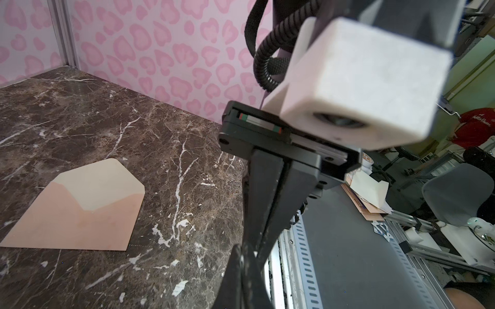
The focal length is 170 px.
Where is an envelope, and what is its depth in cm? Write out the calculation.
Location: (80, 214)
Endpoints: (71, 249), (74, 169)
Span in pixels = √((74 - 71)² + (249 - 169)²) = 80 px
Real span ≈ 15.3 cm
Depth = focal length · real span / span in pixels = 170 · 15.3 / 80 = 32.5 cm
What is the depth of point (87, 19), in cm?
55.5
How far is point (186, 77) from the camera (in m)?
0.650
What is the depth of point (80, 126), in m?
0.437
